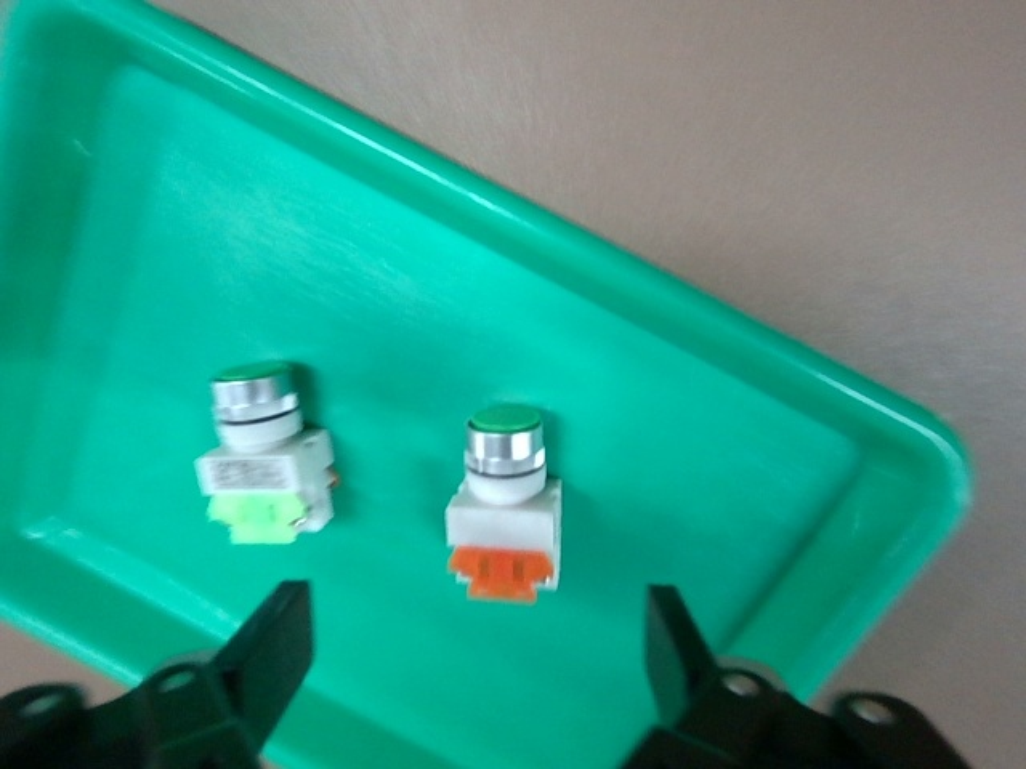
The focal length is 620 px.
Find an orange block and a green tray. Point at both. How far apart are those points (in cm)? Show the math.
Orange block: at (504, 575), depth: about 21.2 cm
Green tray: at (209, 217), depth: about 22.3 cm
Gap in the image plane: about 16.5 cm
Depth gap = 22.3 - 21.2 = 1.1 cm
Total distance = sqrt(gap in the image plane^2 + depth gap^2) = sqrt(16.5^2 + 1.1^2) = 16.5 cm
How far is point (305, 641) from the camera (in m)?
0.152
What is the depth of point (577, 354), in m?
0.217
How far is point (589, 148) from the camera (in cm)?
19.9
